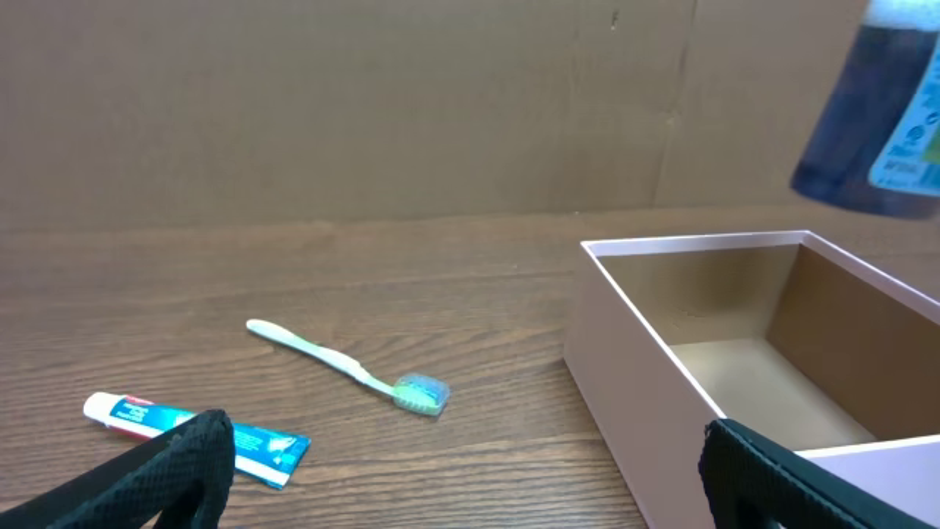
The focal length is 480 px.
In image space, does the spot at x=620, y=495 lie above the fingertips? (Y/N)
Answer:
N.
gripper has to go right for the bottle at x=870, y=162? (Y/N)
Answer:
Y
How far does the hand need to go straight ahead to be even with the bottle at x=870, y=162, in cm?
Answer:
15.8 centimetres more.
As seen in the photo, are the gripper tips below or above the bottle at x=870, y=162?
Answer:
The gripper tips appear below the bottle at x=870, y=162 in the photo.
